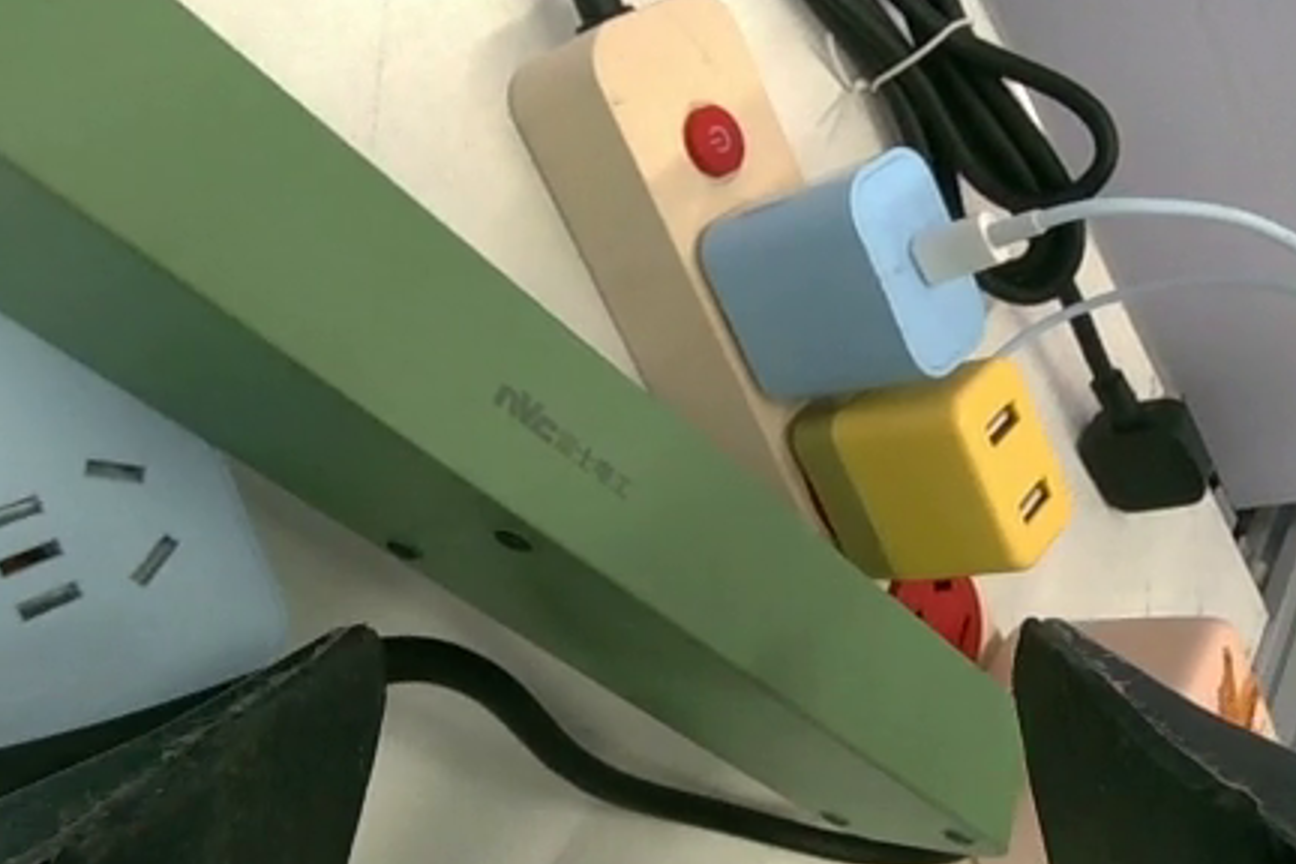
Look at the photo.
Before the grasp: does the plug at 937,478 fit within a 100 millimetres grip aperture? True or false? true
Which is the far one, the socket at 64,553 or the plug at 937,478? the plug
